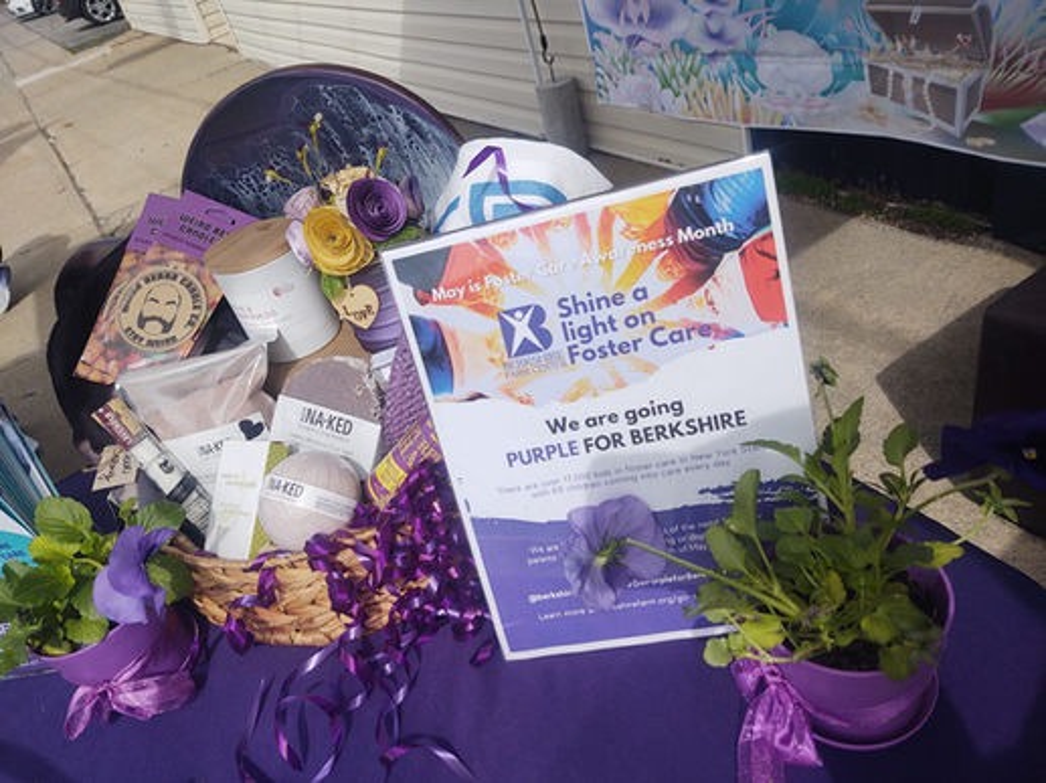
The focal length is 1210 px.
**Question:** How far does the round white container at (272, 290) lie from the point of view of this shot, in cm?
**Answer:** 96.0 centimetres

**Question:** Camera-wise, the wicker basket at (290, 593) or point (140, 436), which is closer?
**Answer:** the wicker basket at (290, 593)

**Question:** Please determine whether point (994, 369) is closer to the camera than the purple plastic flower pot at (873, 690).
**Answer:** no

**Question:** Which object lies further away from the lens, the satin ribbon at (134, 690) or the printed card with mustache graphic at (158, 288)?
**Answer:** the printed card with mustache graphic

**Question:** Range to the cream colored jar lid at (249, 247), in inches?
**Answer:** 38.6 inches

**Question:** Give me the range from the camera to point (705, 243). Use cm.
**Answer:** 67.8 centimetres

